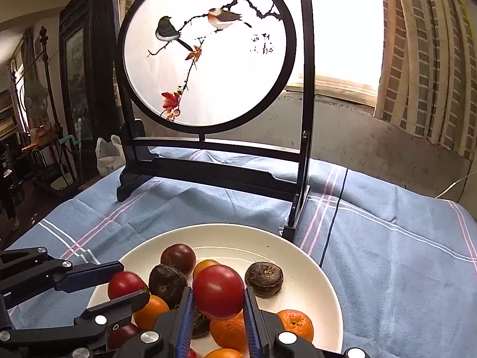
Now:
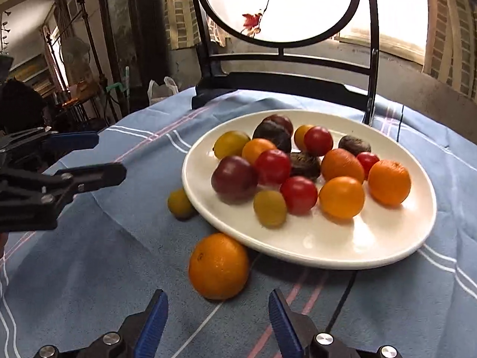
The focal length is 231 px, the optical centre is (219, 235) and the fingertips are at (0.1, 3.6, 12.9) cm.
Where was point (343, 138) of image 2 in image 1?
[250, 268]
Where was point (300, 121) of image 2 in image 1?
[209, 240]
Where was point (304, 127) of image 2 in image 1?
[206, 262]
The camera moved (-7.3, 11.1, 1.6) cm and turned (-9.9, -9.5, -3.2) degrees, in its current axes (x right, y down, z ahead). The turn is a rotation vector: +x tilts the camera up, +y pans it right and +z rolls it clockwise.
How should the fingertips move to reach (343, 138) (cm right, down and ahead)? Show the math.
Same point in image 1: (250, 268)
Lens distortion: too large to triangulate
Estimated depth ≈ 22.8 cm
Right of the camera ≈ 14.8 cm
Down from the camera ≈ -11.6 cm
Offset = (right, down, depth) - fingertips = (14.8, -11.6, 22.8) - (0.1, 3.6, 12.9) = (14.7, -15.2, 9.9) cm
Between the fingers? no
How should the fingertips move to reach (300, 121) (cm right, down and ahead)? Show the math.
Same point in image 1: (209, 240)
Lens distortion: too large to triangulate
Estimated depth ≈ 27.7 cm
Right of the camera ≈ 11.2 cm
Down from the camera ≈ -15.8 cm
Offset = (right, down, depth) - fingertips = (11.2, -15.8, 27.7) - (0.1, 3.6, 12.9) = (11.1, -19.4, 14.8) cm
Between the fingers? no
